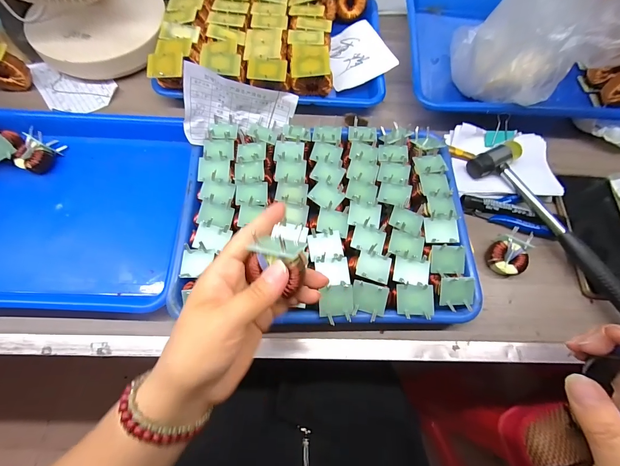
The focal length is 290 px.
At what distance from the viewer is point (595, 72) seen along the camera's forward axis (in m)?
0.41

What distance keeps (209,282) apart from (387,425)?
13.74 inches

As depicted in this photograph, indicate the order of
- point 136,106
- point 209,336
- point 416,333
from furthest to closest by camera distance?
point 136,106
point 416,333
point 209,336

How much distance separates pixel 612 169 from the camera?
1.332 ft

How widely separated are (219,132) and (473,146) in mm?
349

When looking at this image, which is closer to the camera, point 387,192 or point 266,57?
point 387,192

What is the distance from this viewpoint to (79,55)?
0.40 meters

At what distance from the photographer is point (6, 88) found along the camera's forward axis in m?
0.42

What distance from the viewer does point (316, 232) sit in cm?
31.6

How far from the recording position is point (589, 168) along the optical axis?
40.9 centimetres

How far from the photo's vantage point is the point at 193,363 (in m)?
0.16

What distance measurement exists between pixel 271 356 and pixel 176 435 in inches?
7.88

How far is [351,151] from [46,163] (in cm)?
38.8

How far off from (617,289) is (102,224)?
1.985ft

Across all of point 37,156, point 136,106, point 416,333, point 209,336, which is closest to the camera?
point 209,336

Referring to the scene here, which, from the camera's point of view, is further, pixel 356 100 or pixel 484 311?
pixel 356 100

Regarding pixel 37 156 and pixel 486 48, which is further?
pixel 37 156

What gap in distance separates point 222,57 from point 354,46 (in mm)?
218

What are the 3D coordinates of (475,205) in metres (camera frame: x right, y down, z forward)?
(0.209, -0.035, 0.364)

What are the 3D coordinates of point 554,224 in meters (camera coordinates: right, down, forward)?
(0.288, -0.010, 0.340)

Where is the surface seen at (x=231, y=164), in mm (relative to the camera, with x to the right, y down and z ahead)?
(-93, -81, 342)

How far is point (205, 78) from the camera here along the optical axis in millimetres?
324

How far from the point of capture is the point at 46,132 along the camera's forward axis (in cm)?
37.0
